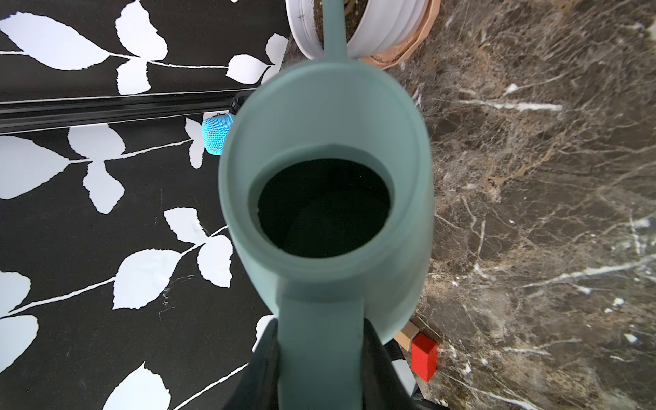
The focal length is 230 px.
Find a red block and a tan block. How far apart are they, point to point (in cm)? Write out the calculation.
Red block: at (424, 347), depth ≈ 36.7 cm
Tan block: at (404, 340), depth ≈ 38.8 cm
Gap in the image plane ≈ 2.5 cm
Depth gap = 38.8 - 36.7 = 2.1 cm
Straight-line distance = √(gap in the image plane² + depth gap²) = √(2.5² + 2.1²) = 3.3 cm
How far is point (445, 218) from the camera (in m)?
0.304
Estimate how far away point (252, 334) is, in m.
0.406
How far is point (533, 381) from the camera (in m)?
0.269
